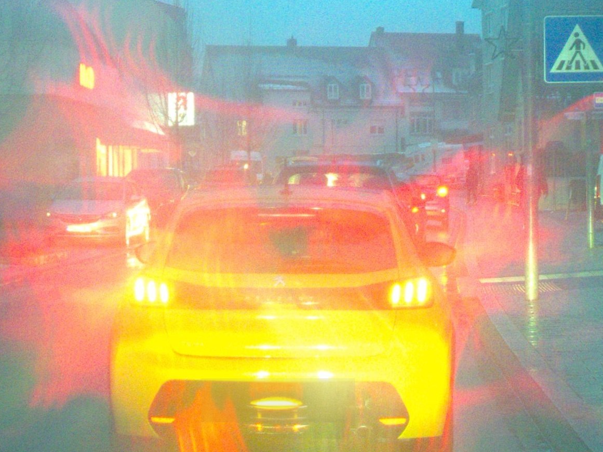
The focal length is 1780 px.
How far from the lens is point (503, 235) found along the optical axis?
19.9 metres

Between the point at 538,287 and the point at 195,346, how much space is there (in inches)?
469

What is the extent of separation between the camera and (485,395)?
820 cm

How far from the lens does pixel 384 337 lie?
27.0ft

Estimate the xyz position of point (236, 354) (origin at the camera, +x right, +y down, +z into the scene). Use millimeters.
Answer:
(-303, 589, 8233)

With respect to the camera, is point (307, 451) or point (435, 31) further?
point (435, 31)

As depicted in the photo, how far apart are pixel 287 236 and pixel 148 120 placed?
48017 millimetres

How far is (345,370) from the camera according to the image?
818 cm

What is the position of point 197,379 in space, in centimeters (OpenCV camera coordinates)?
(-48, 70, 820)

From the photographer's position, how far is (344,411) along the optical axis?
26.6 ft

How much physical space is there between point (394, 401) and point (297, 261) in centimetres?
78

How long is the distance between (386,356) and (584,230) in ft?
79.7

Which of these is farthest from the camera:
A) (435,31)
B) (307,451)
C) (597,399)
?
(435,31)

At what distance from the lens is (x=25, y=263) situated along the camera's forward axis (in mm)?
29293

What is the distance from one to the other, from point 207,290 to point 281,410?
65 cm

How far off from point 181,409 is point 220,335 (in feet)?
1.25

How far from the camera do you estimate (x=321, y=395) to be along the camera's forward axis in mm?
8164

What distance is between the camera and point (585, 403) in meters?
11.4

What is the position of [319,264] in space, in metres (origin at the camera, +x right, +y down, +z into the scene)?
(0.08, 0.18, 8.23)

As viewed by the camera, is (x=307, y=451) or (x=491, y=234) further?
(x=491, y=234)

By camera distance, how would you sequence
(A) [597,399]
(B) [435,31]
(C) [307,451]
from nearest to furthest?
(C) [307,451], (A) [597,399], (B) [435,31]

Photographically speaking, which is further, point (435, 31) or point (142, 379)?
point (435, 31)

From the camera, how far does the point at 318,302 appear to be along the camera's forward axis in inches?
323
